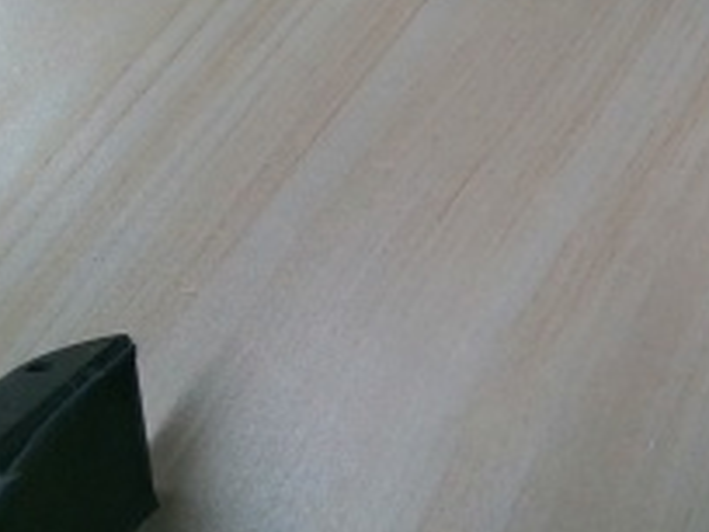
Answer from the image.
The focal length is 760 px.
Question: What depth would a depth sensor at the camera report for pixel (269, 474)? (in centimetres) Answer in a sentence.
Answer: The scene depth at pixel (269, 474) is 9.9 centimetres.

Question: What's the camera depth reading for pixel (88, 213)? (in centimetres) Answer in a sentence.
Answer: The camera is separated from pixel (88, 213) by 12.3 centimetres.

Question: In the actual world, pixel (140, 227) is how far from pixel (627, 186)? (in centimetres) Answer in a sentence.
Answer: The distance of pixel (140, 227) from pixel (627, 186) is about 7.6 centimetres.

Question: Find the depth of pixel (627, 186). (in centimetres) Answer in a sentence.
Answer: Pixel (627, 186) sits 11.6 centimetres from the camera.

